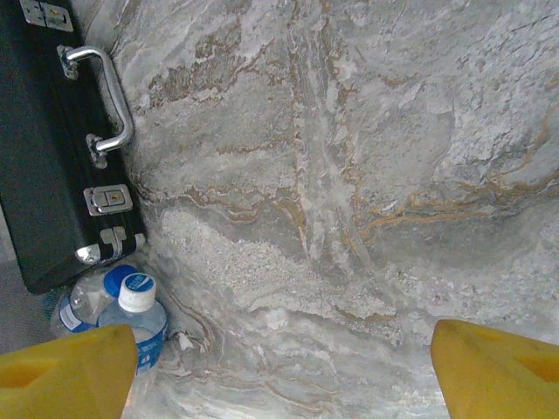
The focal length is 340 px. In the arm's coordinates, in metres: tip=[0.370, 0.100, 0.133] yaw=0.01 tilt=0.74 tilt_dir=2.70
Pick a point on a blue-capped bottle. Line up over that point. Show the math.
Blue-capped bottle: at (136, 309)
Spot straight below the gripper: (419, 249)
Offset right in the picture ≈ -0.218 m
Offset up in the picture ≈ -0.076 m
Picture right, in the arm's axes = (cos(yaw), sin(yaw)) = (cos(0.01), sin(0.01)) = (1.000, 0.010)
Picture up, in the arm's axes = (-sin(yaw), cos(yaw)) = (-0.010, 1.000)
Move = offset right × picture right + offset up × picture up = -0.218 × (1.000, 0.010) + (-0.076) × (-0.010, 1.000) = (-0.217, -0.078) m
Goal = tip + move = (0.370, 0.100) + (-0.217, -0.078) = (0.153, 0.022) m
Length of the move = √((-0.217)² + (-0.078)²) = 0.231 m
Lined up before moving (within 0.02 m)? 0.231 ≥ 0.02, so no
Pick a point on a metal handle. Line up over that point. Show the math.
Metal handle: at (71, 56)
Spot straight below the gripper: (419, 249)
Offset right in the picture ≈ -0.315 m
Offset up in the picture ≈ 0.152 m
Picture right, in the arm's axes = (cos(yaw), sin(yaw)) = (cos(0.01), sin(0.01)) = (1.000, 0.010)
Picture up, in the arm's axes = (-sin(yaw), cos(yaw)) = (-0.010, 1.000)
Move = offset right × picture right + offset up × picture up = -0.315 × (1.000, 0.010) + 0.152 × (-0.010, 1.000) = (-0.317, 0.149) m
Goal = tip + move = (0.370, 0.100) + (-0.317, 0.149) = (0.053, 0.249) m
Length of the move = √((-0.317)² + 0.149²) = 0.350 m
Lined up before moving (within 0.02 m)? 0.350 ≥ 0.02, so no
